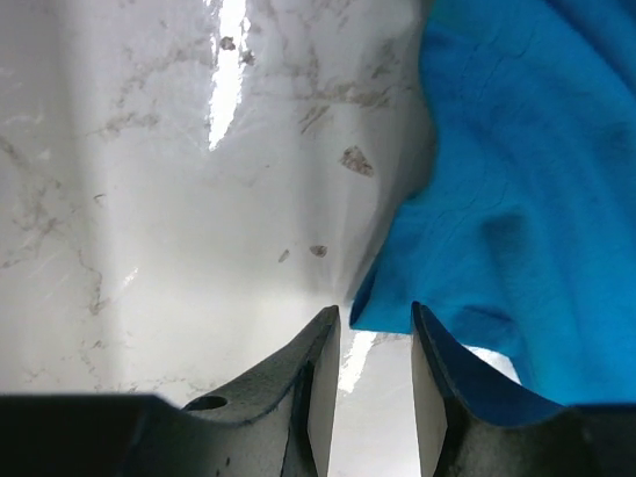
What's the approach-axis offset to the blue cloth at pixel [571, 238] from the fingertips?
about 20 mm
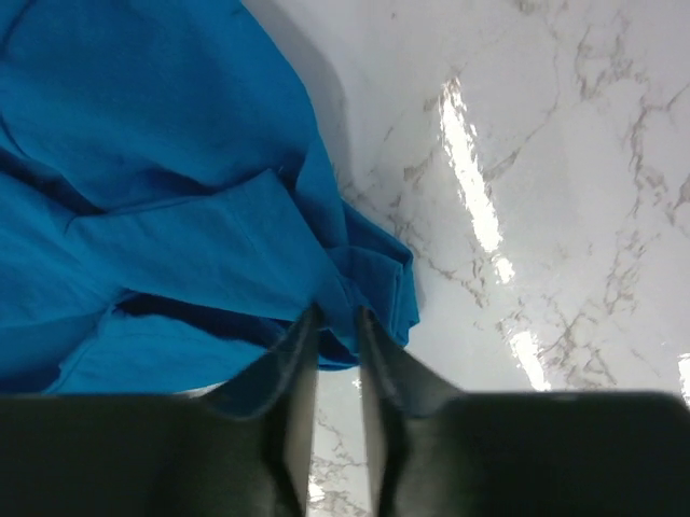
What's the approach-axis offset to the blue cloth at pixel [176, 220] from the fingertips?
about 25 mm
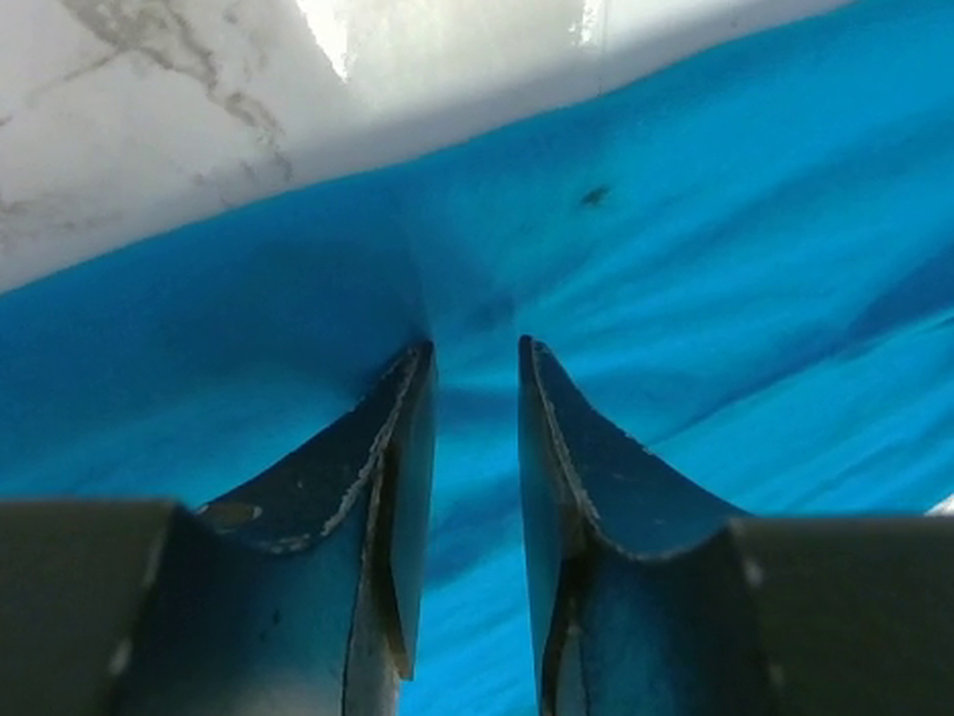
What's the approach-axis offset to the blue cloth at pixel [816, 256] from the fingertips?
about 34 mm
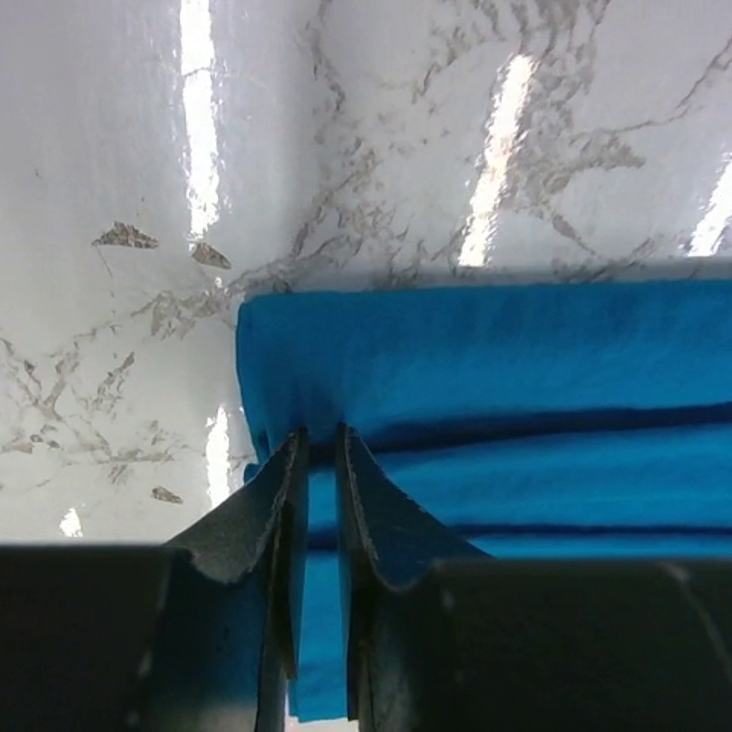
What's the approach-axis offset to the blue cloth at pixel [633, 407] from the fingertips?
about 10 mm
